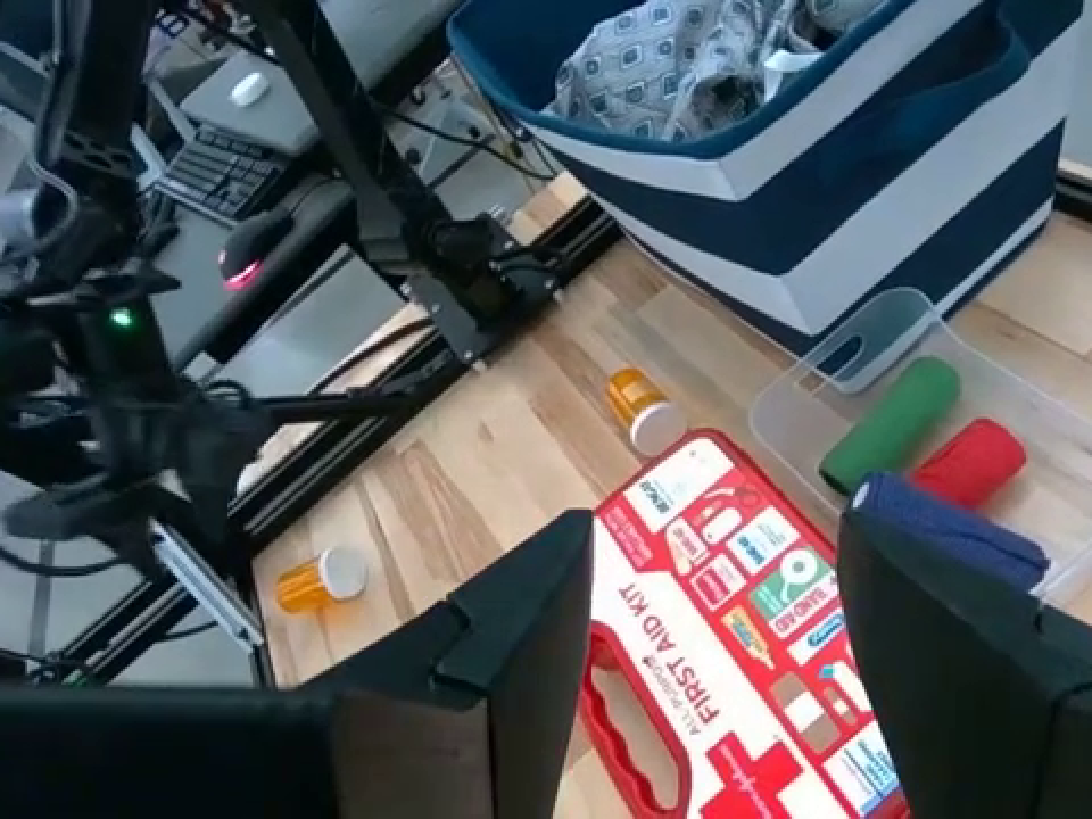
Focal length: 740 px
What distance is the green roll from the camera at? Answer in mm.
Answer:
about 470 mm
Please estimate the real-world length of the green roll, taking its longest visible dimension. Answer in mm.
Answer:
about 109 mm
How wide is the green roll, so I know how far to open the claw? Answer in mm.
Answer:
about 39 mm
